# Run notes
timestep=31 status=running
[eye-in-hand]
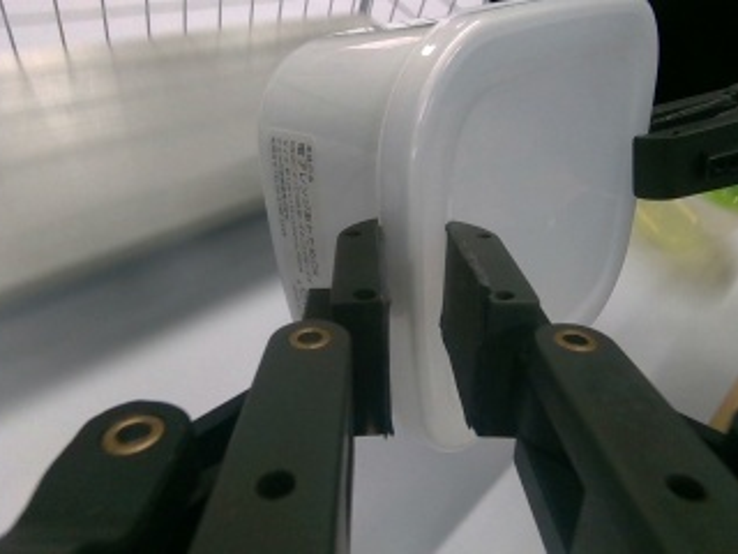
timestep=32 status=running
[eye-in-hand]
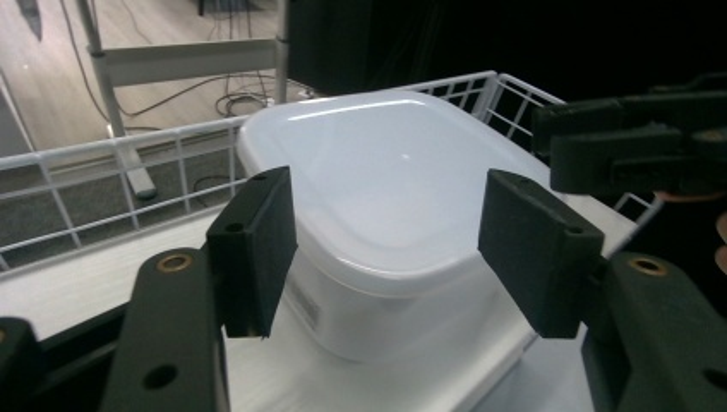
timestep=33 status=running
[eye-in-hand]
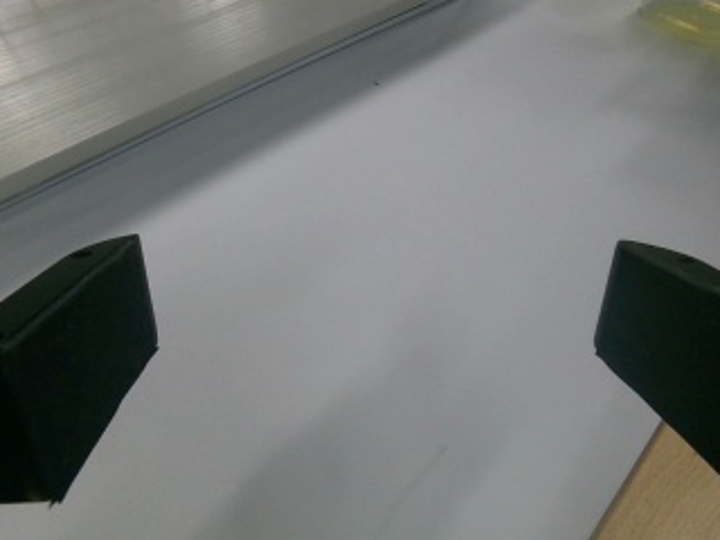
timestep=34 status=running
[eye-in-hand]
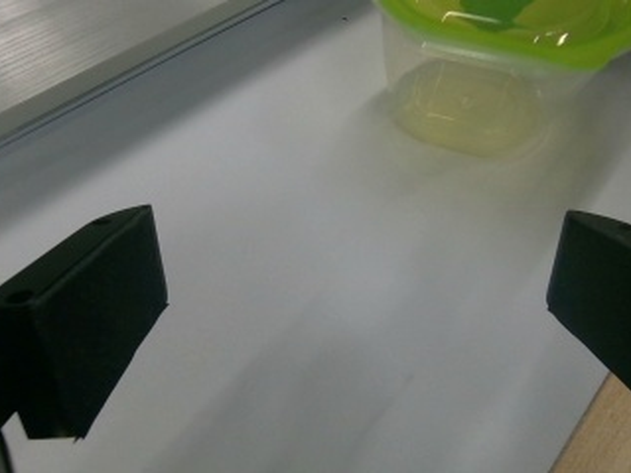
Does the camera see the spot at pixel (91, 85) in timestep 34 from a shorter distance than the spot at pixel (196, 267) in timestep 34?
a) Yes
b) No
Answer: b
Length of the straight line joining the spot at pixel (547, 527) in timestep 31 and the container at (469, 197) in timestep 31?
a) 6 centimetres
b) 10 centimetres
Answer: b
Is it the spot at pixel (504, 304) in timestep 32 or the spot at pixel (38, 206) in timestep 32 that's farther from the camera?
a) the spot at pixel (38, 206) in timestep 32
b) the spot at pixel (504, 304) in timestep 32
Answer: a
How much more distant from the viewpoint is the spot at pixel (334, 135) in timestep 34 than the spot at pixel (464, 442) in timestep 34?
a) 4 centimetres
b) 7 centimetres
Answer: b
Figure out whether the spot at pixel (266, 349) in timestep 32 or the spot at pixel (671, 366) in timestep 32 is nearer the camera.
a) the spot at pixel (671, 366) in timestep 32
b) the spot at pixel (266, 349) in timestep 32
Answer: a
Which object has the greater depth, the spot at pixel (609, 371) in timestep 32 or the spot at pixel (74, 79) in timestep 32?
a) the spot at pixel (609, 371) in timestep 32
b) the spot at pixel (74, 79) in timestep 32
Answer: b
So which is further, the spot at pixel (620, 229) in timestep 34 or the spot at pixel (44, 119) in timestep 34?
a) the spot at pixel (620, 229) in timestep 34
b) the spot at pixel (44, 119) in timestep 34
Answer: b
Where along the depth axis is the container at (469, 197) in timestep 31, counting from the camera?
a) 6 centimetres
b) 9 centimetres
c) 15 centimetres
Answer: c
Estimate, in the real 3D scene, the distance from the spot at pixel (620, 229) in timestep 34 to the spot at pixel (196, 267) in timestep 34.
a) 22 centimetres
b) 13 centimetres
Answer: b
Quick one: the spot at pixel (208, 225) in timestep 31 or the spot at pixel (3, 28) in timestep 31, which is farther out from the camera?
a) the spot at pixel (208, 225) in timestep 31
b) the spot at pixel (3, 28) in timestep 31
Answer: b
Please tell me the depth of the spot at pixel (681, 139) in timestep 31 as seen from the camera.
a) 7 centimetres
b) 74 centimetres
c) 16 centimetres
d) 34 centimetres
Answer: c
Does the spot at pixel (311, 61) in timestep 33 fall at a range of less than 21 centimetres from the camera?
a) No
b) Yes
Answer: a
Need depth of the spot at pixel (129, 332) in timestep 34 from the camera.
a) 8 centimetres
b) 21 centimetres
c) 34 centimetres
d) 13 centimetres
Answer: a
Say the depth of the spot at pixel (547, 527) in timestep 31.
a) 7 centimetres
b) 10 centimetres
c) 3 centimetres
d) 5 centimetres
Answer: a
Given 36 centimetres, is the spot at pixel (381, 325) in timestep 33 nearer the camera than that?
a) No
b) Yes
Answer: b
